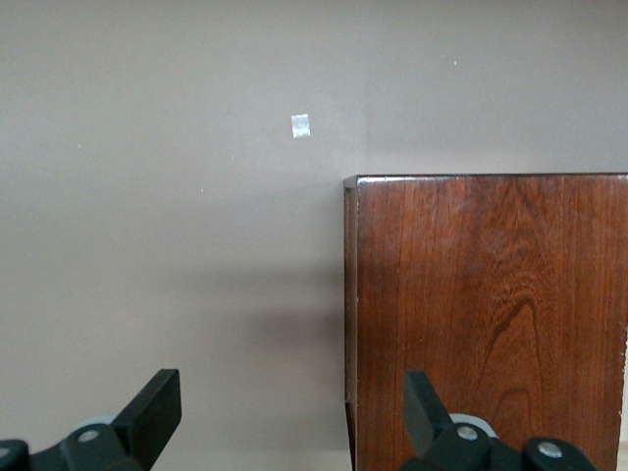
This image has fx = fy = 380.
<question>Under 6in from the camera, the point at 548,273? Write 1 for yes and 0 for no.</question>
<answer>0</answer>
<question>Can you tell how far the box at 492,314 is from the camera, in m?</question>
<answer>0.350m</answer>
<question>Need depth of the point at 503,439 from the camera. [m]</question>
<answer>0.367m</answer>
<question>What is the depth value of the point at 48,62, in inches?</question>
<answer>20.4in</answer>
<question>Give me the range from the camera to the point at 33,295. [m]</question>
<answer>0.561m</answer>
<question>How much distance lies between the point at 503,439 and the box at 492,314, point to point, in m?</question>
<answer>0.128m</answer>
